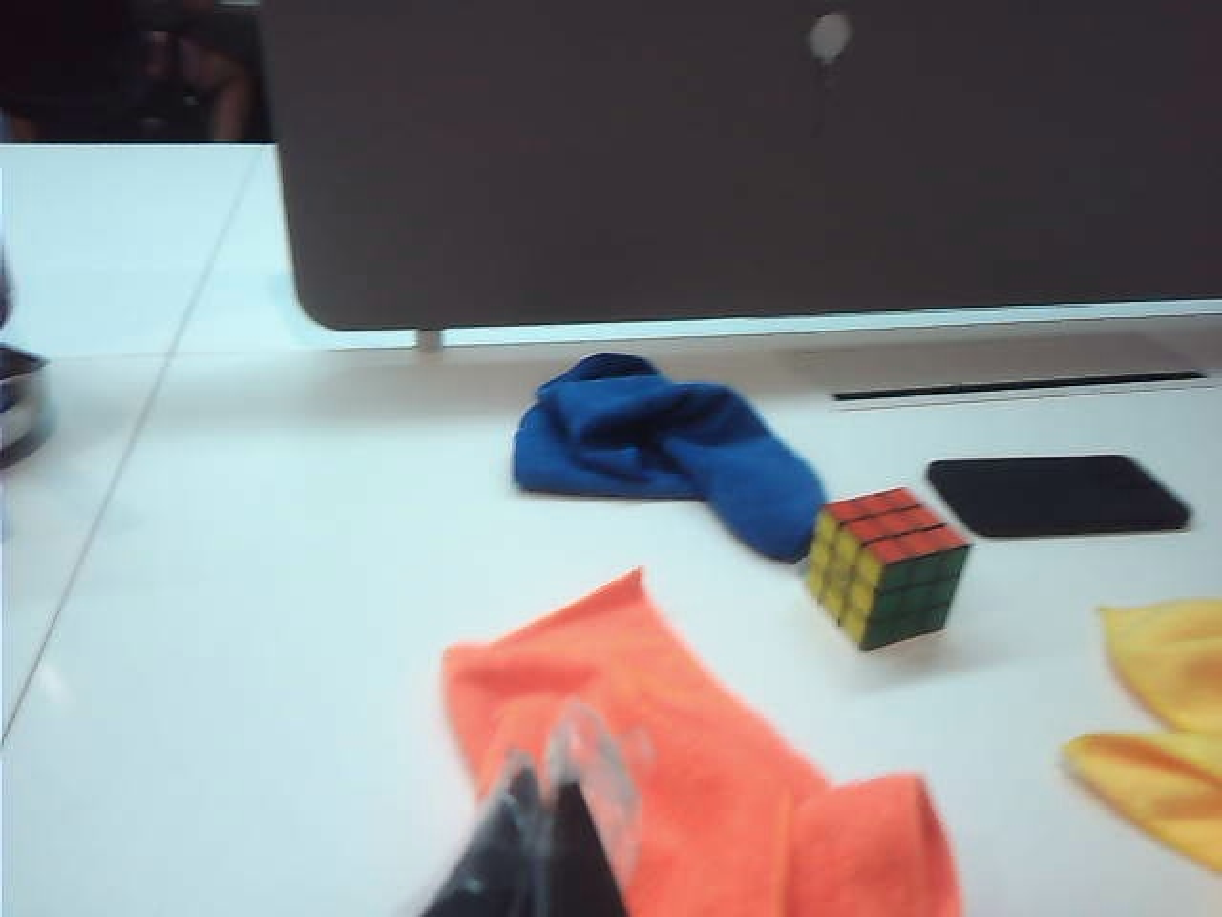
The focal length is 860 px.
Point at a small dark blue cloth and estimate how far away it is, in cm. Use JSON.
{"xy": [613, 428], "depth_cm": 57.6}
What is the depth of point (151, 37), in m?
3.011
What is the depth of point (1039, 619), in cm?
49.3
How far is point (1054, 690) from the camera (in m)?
0.447
